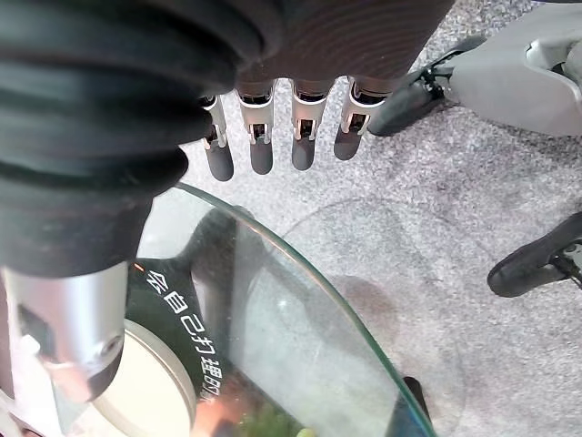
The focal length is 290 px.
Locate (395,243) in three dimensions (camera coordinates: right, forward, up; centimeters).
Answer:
(24.4, 60.4, -1.9)

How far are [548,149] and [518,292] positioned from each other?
0.254 metres

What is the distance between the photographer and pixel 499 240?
0.535 m

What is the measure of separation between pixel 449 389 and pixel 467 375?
6.1cm

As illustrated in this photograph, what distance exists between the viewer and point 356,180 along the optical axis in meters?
0.584

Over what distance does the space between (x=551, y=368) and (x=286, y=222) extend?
623mm

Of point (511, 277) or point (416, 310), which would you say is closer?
point (511, 277)

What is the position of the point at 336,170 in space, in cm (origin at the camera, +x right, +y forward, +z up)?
(12.0, 59.0, 13.1)

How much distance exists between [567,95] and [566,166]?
0.406 meters

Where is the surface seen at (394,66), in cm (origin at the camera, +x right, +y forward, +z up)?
(3.1, 7.7, 4.5)

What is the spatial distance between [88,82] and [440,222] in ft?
2.035

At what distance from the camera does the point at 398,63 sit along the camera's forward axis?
7.6 cm

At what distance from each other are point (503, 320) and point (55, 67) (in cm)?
75.7

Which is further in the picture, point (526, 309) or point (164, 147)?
point (526, 309)

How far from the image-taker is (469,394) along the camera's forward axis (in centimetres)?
67.6

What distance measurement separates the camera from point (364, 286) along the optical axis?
666 mm

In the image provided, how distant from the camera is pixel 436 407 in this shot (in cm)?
72.3

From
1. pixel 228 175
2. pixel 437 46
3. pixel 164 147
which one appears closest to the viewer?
pixel 164 147

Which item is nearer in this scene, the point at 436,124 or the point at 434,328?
the point at 436,124

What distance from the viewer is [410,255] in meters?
0.601

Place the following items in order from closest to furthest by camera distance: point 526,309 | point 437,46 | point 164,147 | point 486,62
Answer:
point 164,147
point 486,62
point 437,46
point 526,309

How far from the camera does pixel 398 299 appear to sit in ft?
2.124

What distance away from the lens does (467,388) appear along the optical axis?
67.1 centimetres
